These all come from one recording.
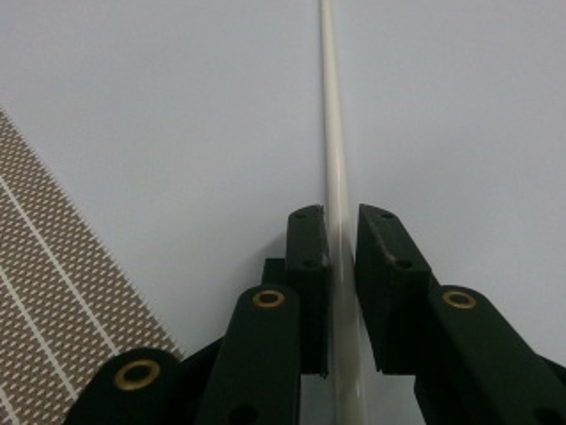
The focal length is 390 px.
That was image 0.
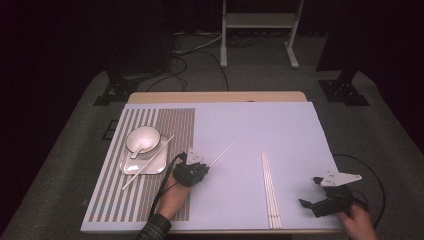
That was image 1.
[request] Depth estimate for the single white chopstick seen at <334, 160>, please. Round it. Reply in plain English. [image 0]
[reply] Relative to the camera, the single white chopstick seen at <334, 160> sits at a depth of 13cm.
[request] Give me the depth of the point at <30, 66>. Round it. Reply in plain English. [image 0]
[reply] The point at <30, 66> has a depth from the camera of 16cm.
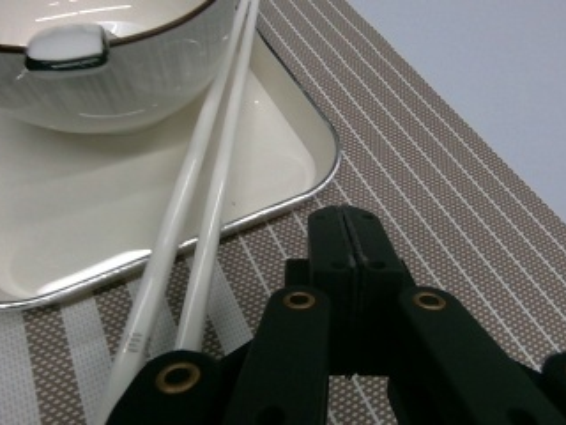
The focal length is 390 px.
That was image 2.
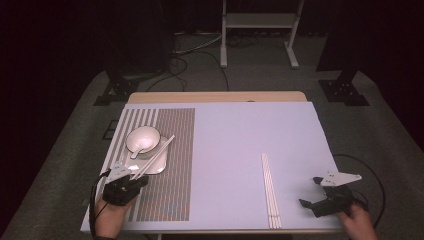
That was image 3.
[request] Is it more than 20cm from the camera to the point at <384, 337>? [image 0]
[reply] Nope
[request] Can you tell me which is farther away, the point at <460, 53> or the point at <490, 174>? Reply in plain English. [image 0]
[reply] Given the point at <460, 53> and the point at <490, 174>, the farther one from the lens is the point at <460, 53>.
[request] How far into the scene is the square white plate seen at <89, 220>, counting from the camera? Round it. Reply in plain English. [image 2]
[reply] Looking through the camera, the square white plate seen at <89, 220> is about 16cm away.
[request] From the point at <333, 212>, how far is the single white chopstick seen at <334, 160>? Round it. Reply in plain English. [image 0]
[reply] Taking depth into account, the point at <333, 212> and the single white chopstick seen at <334, 160> are 3cm apart.
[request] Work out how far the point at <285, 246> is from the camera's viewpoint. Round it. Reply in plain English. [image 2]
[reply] The camera depth at the point at <285, 246> is 16cm.
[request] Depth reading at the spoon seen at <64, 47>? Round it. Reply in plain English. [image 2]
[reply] The camera is separated from the spoon seen at <64, 47> by 9cm.
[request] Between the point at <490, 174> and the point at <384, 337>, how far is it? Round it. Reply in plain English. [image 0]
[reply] The straight-line distance between the point at <384, 337> and the point at <490, 174> is 8cm.
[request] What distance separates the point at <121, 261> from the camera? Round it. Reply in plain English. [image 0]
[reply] The distance between the camera and the point at <121, 261> comes out to 12cm.
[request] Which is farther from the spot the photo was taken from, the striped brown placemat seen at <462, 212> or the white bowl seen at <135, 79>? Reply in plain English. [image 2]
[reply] As for the striped brown placemat seen at <462, 212> and the white bowl seen at <135, 79>, the farther away is the striped brown placemat.
